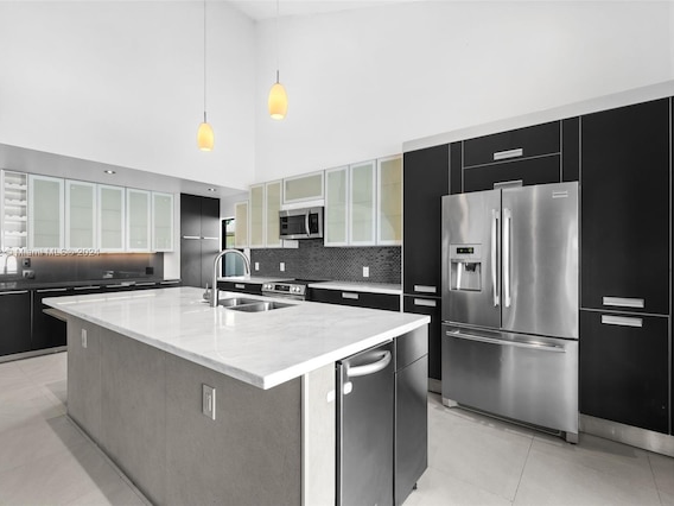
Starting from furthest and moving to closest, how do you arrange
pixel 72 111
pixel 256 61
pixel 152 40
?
pixel 256 61, pixel 152 40, pixel 72 111

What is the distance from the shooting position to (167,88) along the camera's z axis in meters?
4.61

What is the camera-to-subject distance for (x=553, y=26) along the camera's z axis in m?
3.11

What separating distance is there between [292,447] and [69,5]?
5.00 m

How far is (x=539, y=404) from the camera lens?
2479 millimetres

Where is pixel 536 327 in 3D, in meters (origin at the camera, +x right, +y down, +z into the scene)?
(1.43, 0.53, 2.51)

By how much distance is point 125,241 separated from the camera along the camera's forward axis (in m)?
5.30

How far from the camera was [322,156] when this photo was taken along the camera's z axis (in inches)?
191

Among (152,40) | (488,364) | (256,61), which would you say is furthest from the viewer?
(256,61)

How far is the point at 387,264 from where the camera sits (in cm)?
426

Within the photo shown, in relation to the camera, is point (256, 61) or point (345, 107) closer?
point (345, 107)

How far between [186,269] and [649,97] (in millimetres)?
6282

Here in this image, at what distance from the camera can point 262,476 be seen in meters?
1.22

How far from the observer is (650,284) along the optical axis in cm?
222

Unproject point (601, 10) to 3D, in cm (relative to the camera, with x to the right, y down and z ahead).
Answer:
(217, -199, 290)

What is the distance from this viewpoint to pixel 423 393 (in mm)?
1872

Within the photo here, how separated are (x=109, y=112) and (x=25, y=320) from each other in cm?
276

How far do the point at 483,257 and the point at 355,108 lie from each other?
276 cm

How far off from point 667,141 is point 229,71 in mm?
5348

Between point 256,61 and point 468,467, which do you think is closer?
point 468,467

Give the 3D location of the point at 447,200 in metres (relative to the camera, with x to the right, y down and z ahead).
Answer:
(0.93, -0.44, 2.92)

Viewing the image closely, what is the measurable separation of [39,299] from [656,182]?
20.4ft

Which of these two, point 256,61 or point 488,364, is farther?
point 256,61
